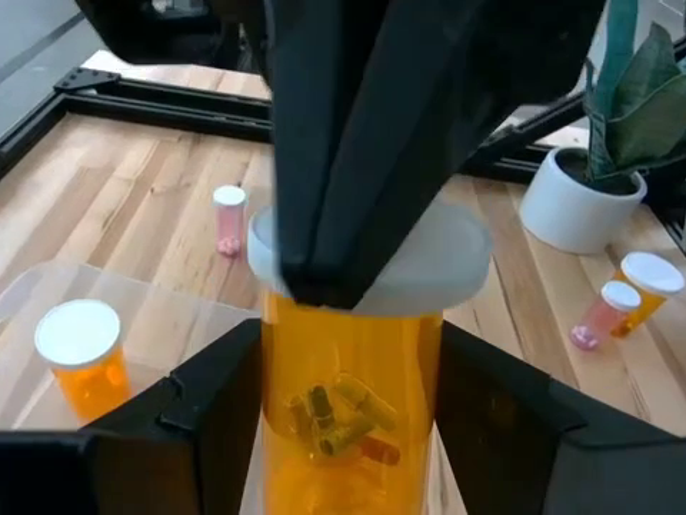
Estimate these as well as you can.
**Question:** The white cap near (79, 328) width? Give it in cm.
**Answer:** 4.5 cm

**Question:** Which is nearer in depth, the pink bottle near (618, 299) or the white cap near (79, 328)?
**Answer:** the white cap

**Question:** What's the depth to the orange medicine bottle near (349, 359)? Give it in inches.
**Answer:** 3.3 in

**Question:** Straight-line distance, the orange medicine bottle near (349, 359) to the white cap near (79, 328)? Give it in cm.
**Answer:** 22.5 cm

